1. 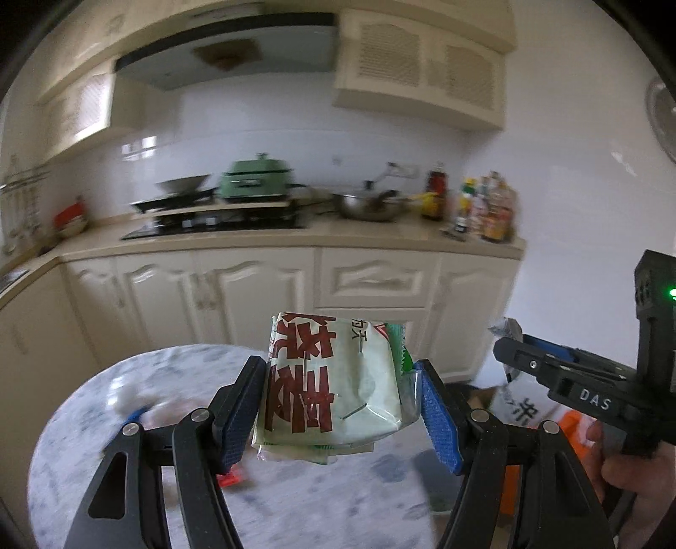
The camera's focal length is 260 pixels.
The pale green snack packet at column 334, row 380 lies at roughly 10.6cm from the camera.
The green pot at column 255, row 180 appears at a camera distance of 81.4cm.
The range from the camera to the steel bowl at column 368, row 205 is 97.9cm.
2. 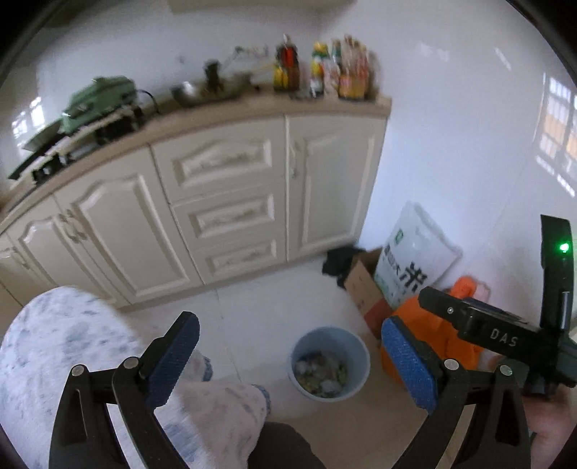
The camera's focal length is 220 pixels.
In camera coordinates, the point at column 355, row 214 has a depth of 106.6cm.
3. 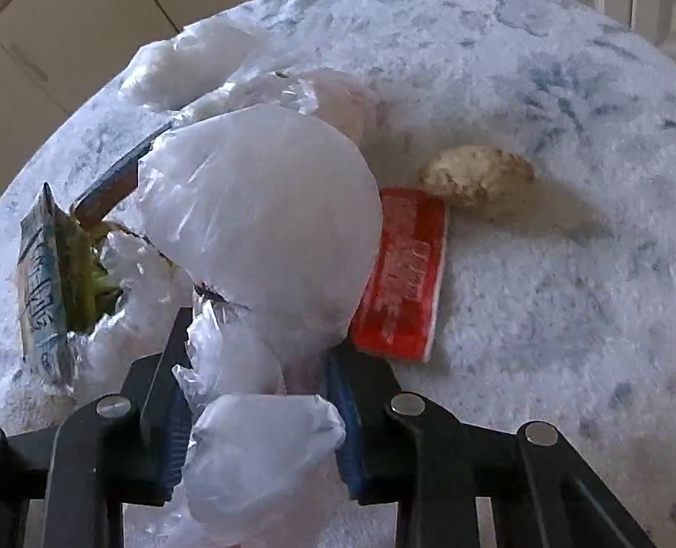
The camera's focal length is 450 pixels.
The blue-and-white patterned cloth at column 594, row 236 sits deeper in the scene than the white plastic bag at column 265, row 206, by 6.5cm.
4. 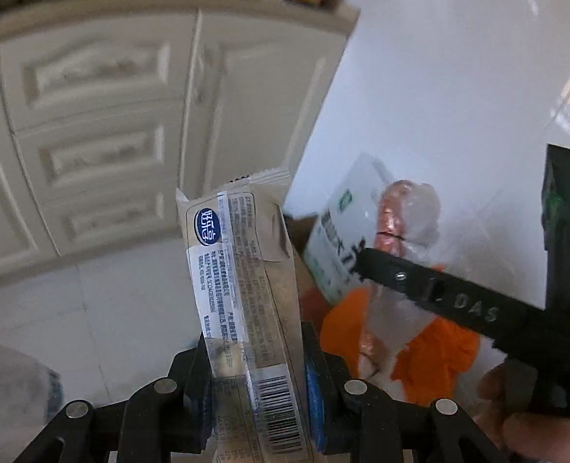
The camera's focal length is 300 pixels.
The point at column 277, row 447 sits 8.3cm from the camera.
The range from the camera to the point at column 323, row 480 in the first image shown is 25.2cm.
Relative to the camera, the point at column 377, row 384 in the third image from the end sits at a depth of 77.7cm.
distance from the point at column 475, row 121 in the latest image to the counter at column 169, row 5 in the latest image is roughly 68.0cm
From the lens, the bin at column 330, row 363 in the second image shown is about 80.5cm away.
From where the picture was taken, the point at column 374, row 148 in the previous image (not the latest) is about 21.3cm away.
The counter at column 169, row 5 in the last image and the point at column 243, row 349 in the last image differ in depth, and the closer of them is the point at column 243, row 349 in the last image.
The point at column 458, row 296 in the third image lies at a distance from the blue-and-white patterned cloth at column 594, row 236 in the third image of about 6.0cm.
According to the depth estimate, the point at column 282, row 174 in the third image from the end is 76.5cm from the camera.
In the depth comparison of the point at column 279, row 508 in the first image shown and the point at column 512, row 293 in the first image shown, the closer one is the point at column 279, row 508 in the first image shown.
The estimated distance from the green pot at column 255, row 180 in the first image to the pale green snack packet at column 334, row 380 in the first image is 88.0cm.
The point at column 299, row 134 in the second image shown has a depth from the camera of 67.4cm.
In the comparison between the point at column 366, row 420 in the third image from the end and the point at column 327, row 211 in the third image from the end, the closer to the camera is the point at column 366, row 420 in the third image from the end.
